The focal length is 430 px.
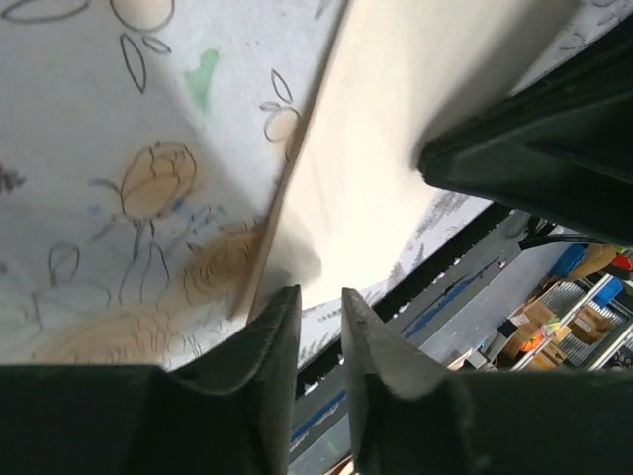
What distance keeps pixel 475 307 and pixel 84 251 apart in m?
0.413

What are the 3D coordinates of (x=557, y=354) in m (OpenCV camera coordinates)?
(2.014, 0.980, 3.481)

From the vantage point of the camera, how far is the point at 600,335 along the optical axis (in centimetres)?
351.4

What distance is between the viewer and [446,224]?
8.93 inches

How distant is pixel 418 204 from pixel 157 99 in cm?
13.1

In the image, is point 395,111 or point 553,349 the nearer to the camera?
point 395,111

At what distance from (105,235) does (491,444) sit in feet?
0.276

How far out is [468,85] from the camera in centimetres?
14.7

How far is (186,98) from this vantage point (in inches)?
3.24

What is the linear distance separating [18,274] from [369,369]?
7.1 cm

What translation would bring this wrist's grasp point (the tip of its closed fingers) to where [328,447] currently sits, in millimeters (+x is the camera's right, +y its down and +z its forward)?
(11, 183, 258)

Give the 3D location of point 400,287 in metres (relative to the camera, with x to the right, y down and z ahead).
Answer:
(0.054, 0.032, 0.273)

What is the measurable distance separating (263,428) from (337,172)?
0.077 m

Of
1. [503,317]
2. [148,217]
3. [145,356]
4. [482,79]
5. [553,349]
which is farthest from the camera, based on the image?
[553,349]

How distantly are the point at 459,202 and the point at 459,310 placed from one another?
0.193 metres

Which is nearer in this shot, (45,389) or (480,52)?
(45,389)

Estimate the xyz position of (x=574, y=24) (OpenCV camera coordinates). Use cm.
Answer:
(10.6, -8.7, 17.1)

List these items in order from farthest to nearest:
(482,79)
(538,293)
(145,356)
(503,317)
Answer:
(538,293) → (503,317) → (482,79) → (145,356)

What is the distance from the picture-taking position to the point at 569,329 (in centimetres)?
355.6

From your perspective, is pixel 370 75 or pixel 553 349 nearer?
pixel 370 75

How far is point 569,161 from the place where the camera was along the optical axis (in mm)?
135

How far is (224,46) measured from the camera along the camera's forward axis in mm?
80

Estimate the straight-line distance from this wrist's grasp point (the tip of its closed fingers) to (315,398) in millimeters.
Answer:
150

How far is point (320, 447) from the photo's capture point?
0.381 metres

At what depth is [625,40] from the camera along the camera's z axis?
123mm

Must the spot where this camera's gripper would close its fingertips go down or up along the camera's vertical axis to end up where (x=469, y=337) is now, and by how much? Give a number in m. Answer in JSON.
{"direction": "down", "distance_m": 0.116}

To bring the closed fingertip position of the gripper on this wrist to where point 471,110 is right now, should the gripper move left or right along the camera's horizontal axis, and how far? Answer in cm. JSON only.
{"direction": "right", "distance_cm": 5.8}
